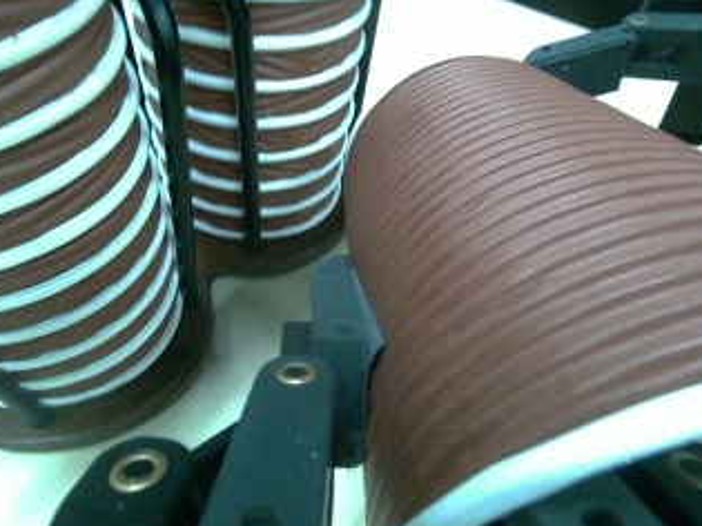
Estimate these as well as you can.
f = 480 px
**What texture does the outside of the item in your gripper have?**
Ribbed, with parallel ridges

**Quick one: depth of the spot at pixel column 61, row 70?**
approx. 0.090 m

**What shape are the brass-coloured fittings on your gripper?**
They are round rings with a hole in the middle.

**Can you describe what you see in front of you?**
A brown cup with a white rim is between my dark gripper fingers on the right. To the left, more brown cups with white rims are nested in two stacks, held by a dark rack with upright bars. Everything is over a pale surface.

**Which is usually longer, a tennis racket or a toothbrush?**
A tennis racket is usually longer than a toothbrush.

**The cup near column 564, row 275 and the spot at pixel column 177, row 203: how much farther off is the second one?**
approx. 0.083 m

